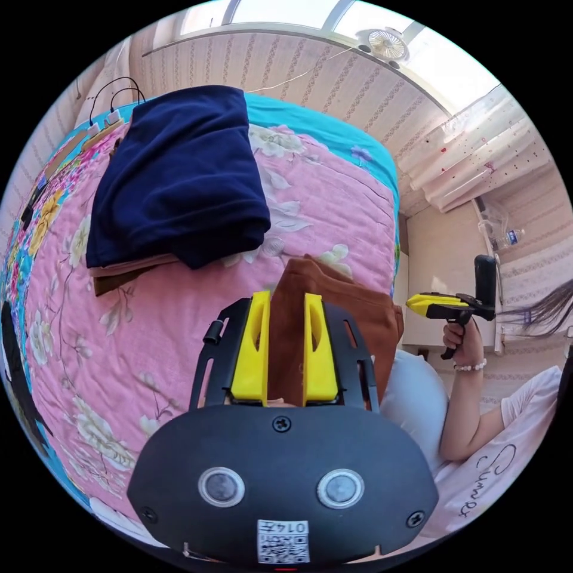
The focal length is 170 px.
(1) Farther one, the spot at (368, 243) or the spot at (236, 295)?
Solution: The spot at (368, 243) lies farther out.
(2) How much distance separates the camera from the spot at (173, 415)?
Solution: That's 17.4cm.
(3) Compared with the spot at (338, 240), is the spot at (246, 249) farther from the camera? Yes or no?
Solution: No
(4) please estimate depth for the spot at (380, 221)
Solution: 33.5cm, roughly.
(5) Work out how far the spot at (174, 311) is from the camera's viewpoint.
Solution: Somewhere near 20.9cm.
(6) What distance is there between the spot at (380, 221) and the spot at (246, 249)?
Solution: 31.6cm or so.
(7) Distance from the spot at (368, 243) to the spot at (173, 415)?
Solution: I get 45.7cm.
